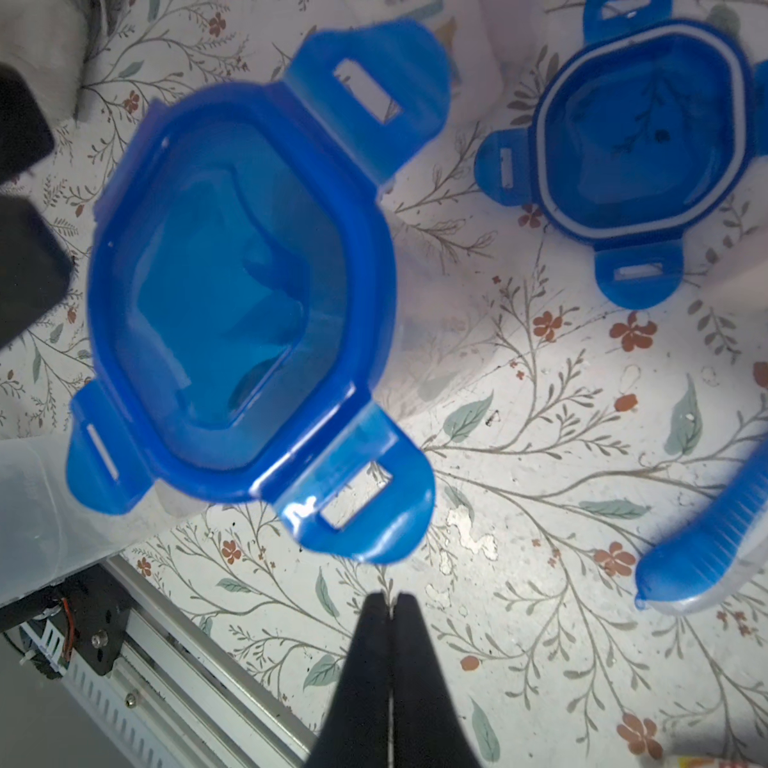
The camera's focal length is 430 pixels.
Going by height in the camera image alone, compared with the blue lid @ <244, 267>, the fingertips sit lower.
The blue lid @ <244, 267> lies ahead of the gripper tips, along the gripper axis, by 2.9 cm.
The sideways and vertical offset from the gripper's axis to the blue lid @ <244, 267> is 3.2 cm left and 6.6 cm up.
